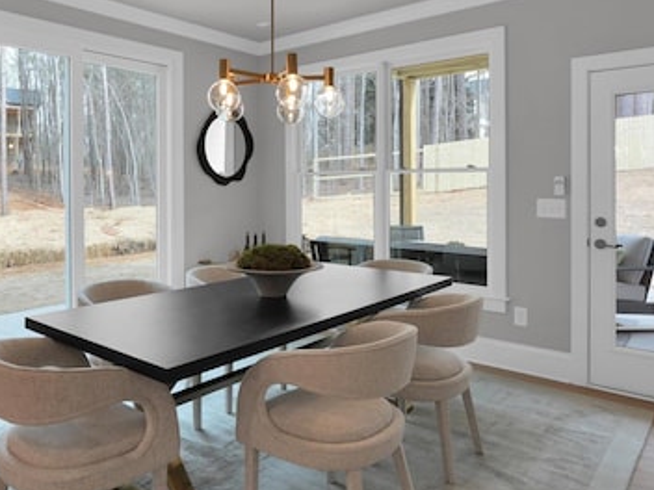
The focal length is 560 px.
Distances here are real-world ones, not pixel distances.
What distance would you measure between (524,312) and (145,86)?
339 cm

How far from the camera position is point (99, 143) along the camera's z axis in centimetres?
412

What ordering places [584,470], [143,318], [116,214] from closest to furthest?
[143,318] < [584,470] < [116,214]

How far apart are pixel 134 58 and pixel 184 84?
1.74 ft

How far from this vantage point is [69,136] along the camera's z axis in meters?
3.81

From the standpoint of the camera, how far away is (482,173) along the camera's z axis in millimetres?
4301

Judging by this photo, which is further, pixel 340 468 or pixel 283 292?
pixel 283 292

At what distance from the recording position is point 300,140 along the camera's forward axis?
528 cm

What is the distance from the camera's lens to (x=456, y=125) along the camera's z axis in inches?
173

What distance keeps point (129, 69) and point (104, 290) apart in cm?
230

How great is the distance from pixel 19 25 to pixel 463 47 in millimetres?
3153

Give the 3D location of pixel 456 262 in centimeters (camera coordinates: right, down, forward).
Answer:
(96, 11, 452)

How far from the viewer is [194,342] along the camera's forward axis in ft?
6.28

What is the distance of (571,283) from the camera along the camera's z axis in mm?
3955

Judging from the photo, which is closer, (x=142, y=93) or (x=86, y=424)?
(x=86, y=424)

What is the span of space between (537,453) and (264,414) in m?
1.59

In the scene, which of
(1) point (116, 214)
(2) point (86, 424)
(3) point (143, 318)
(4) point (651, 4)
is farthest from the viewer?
(1) point (116, 214)

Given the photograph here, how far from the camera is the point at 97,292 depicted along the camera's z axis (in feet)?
9.06

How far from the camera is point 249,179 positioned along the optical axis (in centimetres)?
543

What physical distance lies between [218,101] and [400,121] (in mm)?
2393

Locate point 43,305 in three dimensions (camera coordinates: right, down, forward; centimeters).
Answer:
(-202, 43, 385)

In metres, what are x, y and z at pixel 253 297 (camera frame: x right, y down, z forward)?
(-0.36, 0.24, 2.70)

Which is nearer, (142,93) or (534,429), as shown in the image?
(534,429)
